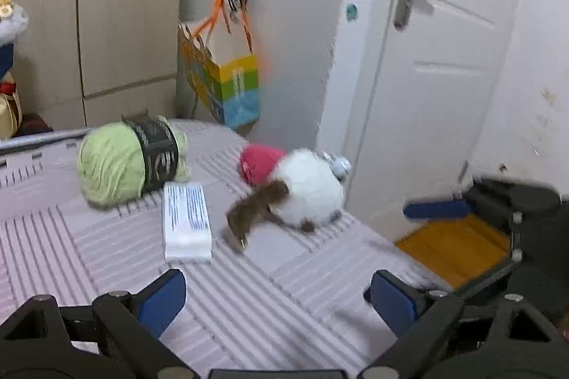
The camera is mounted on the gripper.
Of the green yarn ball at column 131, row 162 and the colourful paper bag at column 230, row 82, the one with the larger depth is the colourful paper bag.
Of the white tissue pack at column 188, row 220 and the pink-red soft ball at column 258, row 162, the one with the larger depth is the pink-red soft ball.
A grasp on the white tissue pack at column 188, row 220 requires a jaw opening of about 4.2 cm.
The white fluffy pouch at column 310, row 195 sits 31.7 cm from the camera.
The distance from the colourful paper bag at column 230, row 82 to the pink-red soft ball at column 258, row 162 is 43.7 cm.
